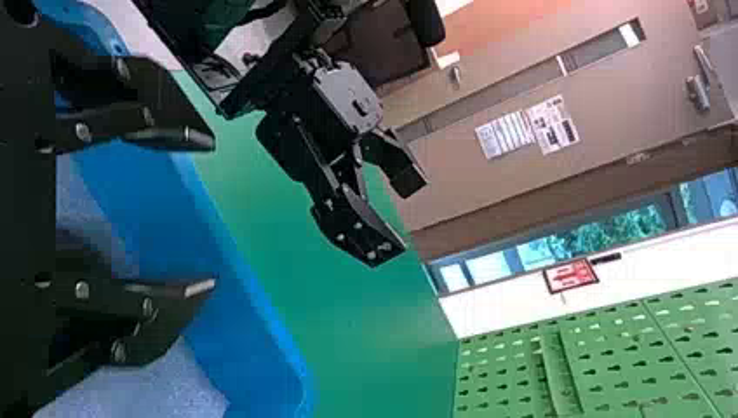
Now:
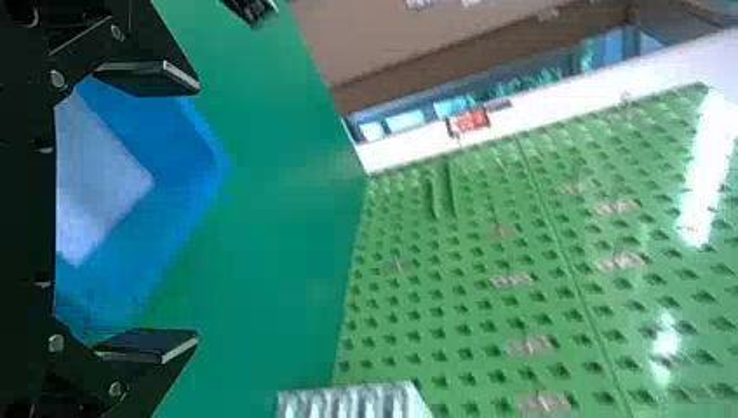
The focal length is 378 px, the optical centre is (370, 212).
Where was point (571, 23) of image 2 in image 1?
[666, 164]
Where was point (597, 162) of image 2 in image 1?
out of view
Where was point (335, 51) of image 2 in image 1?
[414, 199]
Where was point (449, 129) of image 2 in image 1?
[548, 284]
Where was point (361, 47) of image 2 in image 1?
[439, 195]
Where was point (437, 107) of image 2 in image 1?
[520, 252]
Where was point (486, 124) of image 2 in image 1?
[593, 280]
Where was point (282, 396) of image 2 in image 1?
out of view
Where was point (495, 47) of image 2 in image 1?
[580, 191]
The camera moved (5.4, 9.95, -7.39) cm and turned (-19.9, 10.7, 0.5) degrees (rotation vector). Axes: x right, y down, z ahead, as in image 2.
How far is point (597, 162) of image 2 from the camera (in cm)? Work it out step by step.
In image 1: out of view, so can't triangulate
Depth by eye ≈ 94.6 cm
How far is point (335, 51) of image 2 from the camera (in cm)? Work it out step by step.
In image 1: (414, 199)
Lens distortion: small
Without the rotation = (414, 199) rotated by (19.9, -10.7, -0.5) degrees = (342, 60)
Parallax in y = 60 − 51 = 9 px, too small to triangulate
Depth by eye ≈ 250.7 cm
